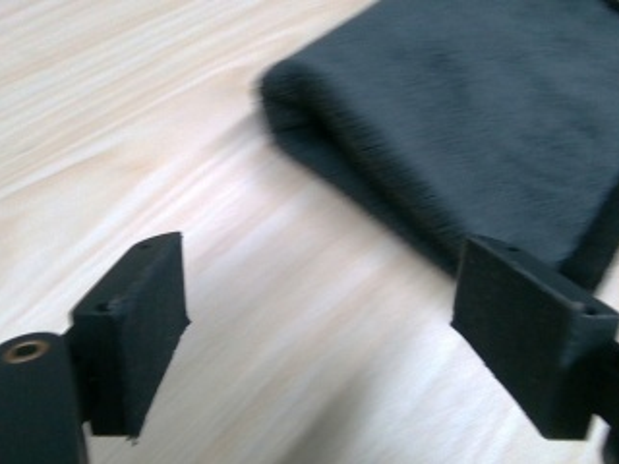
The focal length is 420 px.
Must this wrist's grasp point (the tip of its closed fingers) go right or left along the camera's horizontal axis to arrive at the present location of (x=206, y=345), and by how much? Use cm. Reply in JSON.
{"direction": "left", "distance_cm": 3.7}

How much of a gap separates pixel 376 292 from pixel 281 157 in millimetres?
70

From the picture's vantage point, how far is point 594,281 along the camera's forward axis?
0.161 metres

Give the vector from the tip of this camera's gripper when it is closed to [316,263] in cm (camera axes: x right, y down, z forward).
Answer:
(0.0, 0.4, 4.3)

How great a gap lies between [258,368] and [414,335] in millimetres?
55

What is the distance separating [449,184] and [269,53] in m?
0.115

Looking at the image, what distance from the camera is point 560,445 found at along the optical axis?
0.430 ft

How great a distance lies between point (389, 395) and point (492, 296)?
0.208ft

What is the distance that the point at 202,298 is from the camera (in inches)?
5.70

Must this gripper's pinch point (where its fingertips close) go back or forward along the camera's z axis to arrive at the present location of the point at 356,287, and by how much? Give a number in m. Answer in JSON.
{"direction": "forward", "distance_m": 0.040}

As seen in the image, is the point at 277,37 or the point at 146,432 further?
the point at 277,37

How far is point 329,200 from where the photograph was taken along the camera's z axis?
17.2 centimetres

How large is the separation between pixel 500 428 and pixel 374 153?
0.331 feet

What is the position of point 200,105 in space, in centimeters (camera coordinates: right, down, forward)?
(-5.0, -5.8, 19.0)

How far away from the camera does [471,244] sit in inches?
3.71

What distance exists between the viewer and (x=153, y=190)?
6.46 inches

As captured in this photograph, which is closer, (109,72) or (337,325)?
(337,325)

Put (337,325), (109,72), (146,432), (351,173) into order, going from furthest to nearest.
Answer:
(109,72), (351,173), (337,325), (146,432)

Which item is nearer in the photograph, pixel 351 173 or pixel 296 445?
pixel 296 445

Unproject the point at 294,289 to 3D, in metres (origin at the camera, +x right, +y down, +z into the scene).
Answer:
(-0.005, 0.020, 0.151)

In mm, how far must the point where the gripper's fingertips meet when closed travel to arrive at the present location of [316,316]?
40

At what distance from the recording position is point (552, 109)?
0.634ft

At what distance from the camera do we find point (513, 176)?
17.3cm

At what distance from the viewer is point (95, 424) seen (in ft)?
0.223

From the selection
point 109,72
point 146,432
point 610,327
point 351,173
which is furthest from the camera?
point 109,72

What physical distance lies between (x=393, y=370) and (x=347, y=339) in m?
0.018

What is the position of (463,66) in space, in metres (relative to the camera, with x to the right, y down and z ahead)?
(0.069, -0.074, 0.192)
